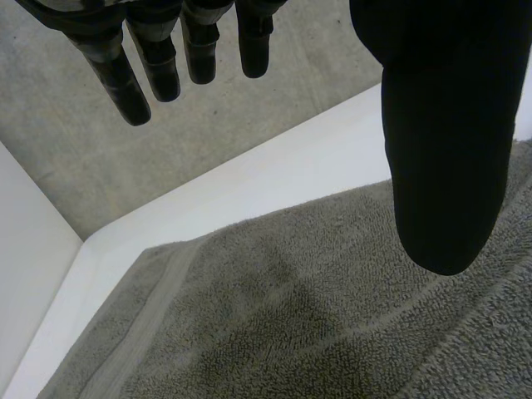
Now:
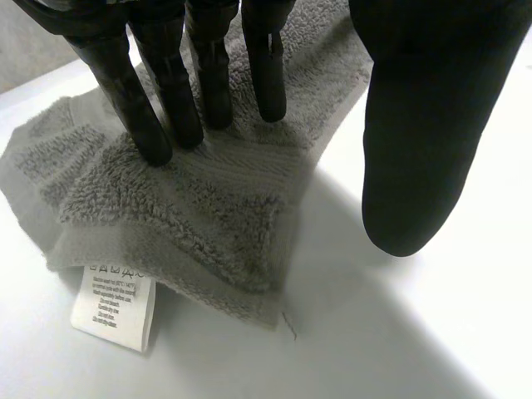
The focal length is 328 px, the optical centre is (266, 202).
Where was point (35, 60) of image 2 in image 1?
[143, 191]
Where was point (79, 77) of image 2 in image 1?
[184, 209]
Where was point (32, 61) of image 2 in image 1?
[141, 192]
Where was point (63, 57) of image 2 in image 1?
[166, 187]
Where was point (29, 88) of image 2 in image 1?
[138, 217]
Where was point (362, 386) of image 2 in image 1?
out of view
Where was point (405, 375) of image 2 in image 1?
out of view
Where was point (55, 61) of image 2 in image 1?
[159, 191]
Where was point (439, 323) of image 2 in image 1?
out of view
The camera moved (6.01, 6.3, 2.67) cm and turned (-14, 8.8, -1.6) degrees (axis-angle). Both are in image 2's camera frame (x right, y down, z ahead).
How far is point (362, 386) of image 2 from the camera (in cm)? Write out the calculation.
Match in image 1: out of view, so can't triangulate
Depth by eye ≈ 13.2 cm
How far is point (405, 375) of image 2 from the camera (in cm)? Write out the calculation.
Match in image 1: out of view, so can't triangulate
Depth by eye ≈ 13.1 cm
